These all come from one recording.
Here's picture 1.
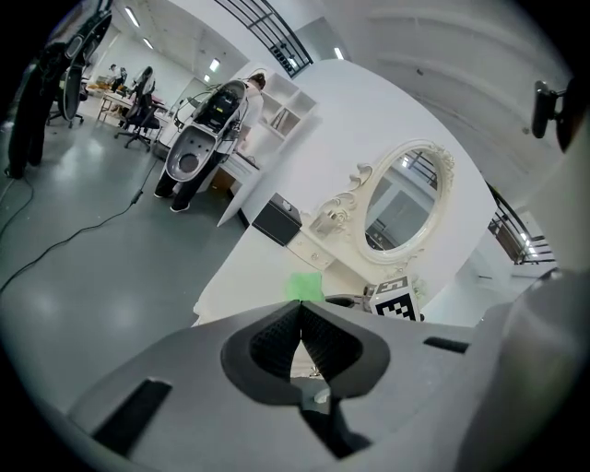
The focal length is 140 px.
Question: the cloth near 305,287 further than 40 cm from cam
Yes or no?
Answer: no

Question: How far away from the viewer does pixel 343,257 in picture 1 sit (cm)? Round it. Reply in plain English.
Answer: The estimated depth of pixel 343,257 in picture 1 from the camera is 48 cm.

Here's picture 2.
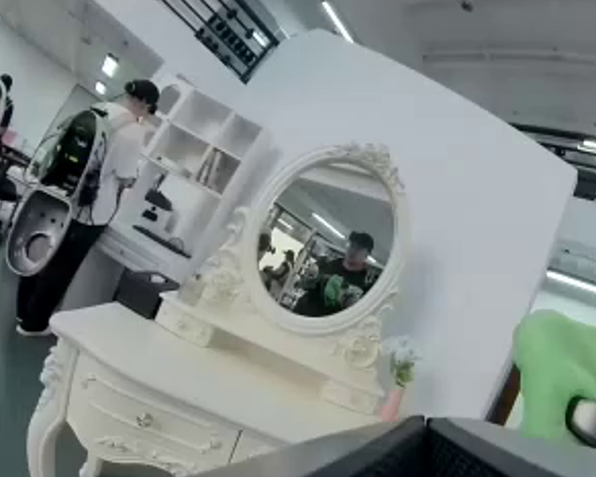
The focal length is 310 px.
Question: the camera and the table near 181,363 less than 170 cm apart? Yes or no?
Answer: yes

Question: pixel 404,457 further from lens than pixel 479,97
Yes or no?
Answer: no

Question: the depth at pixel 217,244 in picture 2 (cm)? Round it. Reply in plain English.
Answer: The camera sees pixel 217,244 in picture 2 at a depth of 263 cm.

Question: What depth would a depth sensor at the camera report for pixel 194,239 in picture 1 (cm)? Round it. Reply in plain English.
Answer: The estimated depth of pixel 194,239 in picture 1 from the camera is 111 cm.

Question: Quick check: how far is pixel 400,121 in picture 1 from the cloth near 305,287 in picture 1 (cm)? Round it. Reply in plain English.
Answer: The cloth near 305,287 in picture 1 lies at a distance from pixel 400,121 in picture 1 of about 196 cm.

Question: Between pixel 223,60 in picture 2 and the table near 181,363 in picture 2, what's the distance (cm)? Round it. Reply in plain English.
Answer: Pixel 223,60 in picture 2 and the table near 181,363 in picture 2 sit about 434 cm from each other.

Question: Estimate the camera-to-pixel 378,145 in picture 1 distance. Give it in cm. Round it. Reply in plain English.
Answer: In camera coordinates, pixel 378,145 in picture 1 has a depth of 122 cm.

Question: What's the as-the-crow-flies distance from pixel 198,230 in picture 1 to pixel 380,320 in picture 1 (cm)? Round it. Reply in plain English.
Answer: In the real scene, pixel 198,230 in picture 1 and pixel 380,320 in picture 1 are separated by 154 cm, point to point.

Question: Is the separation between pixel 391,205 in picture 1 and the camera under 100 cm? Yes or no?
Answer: no

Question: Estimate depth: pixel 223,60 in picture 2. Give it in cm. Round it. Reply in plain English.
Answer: Pixel 223,60 in picture 2 sits 411 cm from the camera.

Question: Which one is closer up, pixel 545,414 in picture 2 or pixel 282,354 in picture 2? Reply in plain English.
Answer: Depth-wise, of pixel 545,414 in picture 2 and pixel 282,354 in picture 2, the nearer is pixel 545,414 in picture 2.

